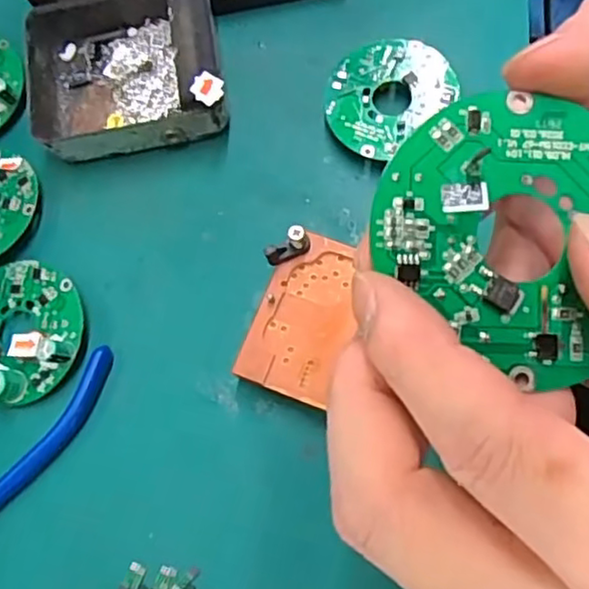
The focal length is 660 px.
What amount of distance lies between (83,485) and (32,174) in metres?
0.150

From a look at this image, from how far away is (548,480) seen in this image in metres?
0.109

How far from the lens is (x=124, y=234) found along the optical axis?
1.067ft

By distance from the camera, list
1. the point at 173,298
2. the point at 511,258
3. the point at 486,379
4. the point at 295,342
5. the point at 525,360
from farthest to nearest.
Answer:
the point at 173,298 > the point at 295,342 > the point at 511,258 > the point at 525,360 > the point at 486,379

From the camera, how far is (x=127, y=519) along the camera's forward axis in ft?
0.951

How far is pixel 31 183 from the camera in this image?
1.080ft

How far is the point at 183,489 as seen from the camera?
291 millimetres

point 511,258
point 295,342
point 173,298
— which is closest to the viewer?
point 511,258

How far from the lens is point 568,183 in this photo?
14.4 cm

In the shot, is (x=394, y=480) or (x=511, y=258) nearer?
(x=394, y=480)

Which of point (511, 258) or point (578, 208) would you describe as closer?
point (578, 208)

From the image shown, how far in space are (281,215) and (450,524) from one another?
0.220m

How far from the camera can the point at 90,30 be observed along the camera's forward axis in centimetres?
35.4

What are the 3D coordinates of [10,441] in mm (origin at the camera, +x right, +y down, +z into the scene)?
(-124, 64, 301)

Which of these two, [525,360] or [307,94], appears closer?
[525,360]

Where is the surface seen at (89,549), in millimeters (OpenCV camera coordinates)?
(-85, 106, 288)

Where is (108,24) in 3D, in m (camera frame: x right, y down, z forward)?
(-0.099, -0.143, 0.352)

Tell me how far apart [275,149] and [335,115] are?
35 mm

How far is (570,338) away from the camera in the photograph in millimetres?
142

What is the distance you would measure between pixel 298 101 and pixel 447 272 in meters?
0.218

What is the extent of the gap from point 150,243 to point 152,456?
10.0 cm

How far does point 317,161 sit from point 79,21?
0.149 metres

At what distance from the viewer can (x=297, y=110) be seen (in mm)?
336
